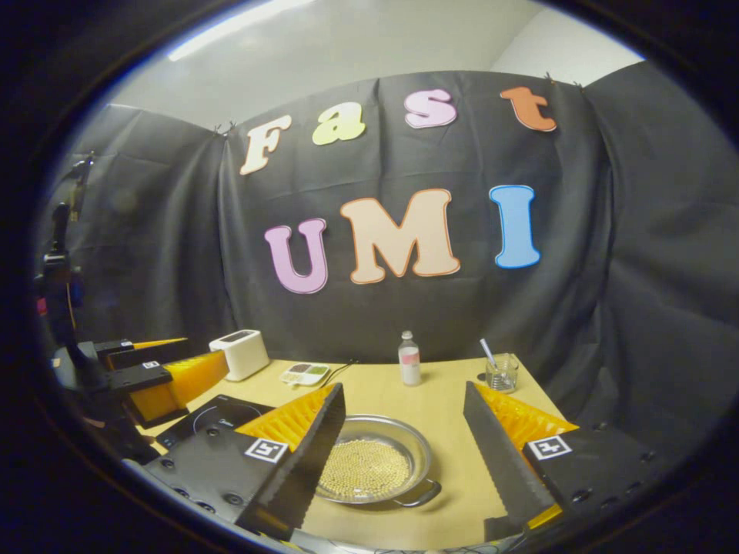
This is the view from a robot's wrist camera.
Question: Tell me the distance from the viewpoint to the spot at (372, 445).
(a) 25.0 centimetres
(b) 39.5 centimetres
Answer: (b) 39.5 centimetres

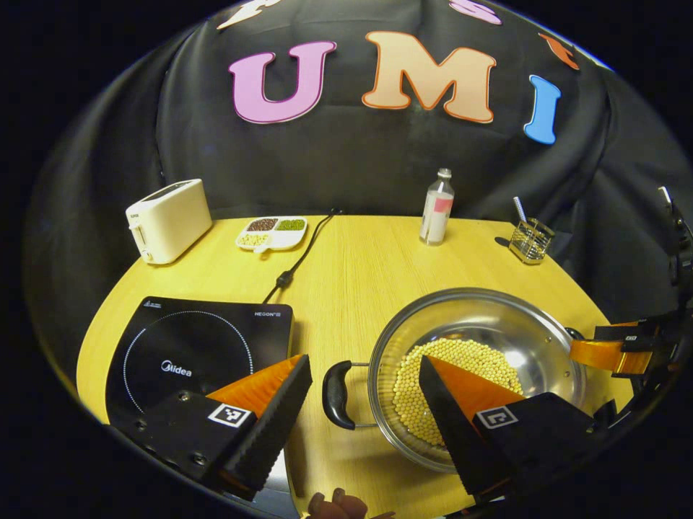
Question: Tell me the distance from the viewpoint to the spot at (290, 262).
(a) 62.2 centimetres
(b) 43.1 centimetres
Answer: (b) 43.1 centimetres

